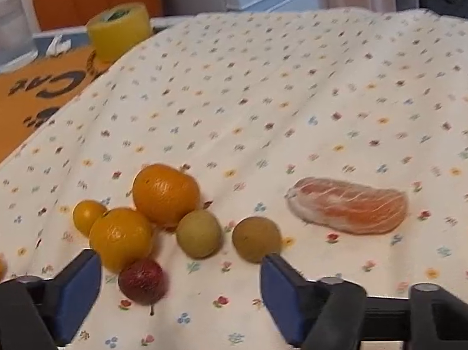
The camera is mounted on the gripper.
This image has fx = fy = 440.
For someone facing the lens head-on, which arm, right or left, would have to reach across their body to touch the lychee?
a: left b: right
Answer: a
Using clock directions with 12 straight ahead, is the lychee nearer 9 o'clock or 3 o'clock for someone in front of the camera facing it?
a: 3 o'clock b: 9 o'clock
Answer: a
